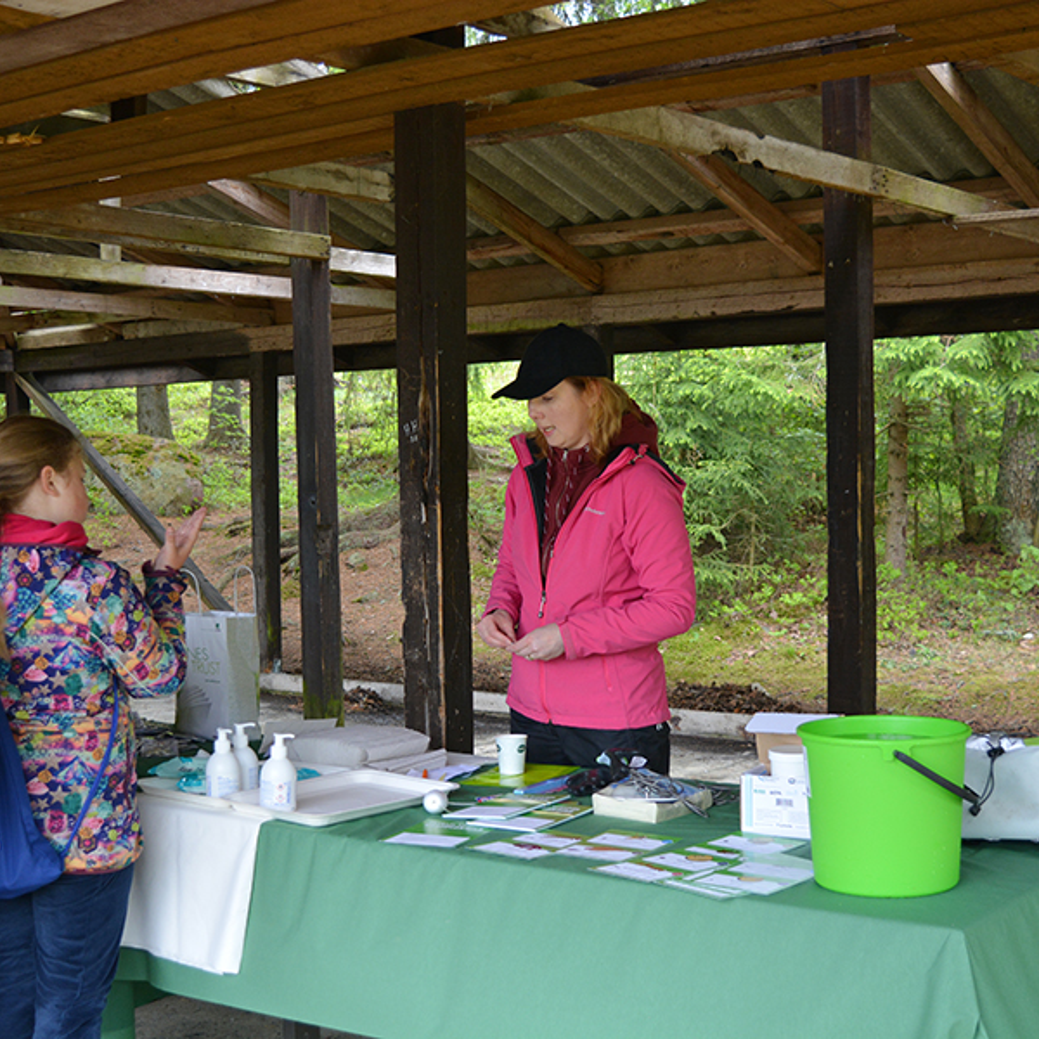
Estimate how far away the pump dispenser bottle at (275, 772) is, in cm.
305.5
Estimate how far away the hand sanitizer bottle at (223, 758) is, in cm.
318.9
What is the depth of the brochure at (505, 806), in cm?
309.8
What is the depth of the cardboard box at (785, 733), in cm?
296.5
